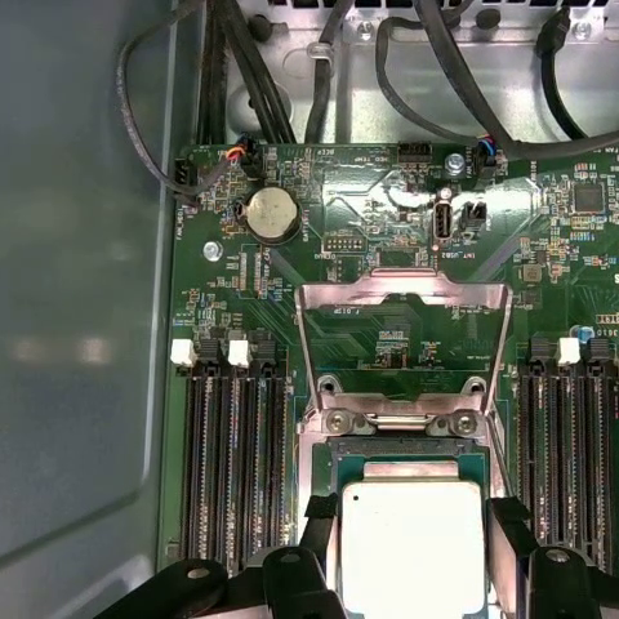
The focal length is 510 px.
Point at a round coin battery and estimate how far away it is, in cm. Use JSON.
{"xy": [275, 214], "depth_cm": 19.5}
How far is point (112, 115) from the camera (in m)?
0.161
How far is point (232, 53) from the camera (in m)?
0.222
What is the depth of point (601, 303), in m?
0.193
